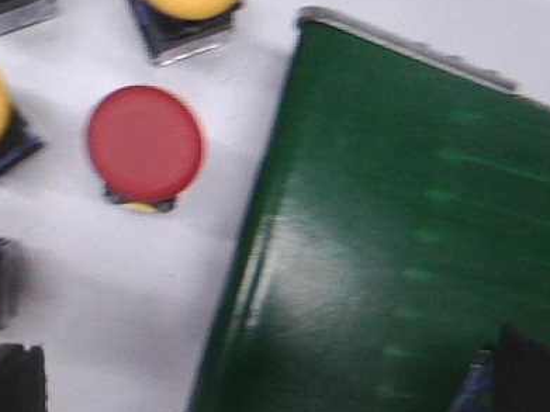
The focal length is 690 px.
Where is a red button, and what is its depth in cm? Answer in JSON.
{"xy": [146, 146], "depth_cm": 22.4}
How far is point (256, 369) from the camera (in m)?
0.233
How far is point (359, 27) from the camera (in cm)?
24.0
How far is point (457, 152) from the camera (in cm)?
24.7
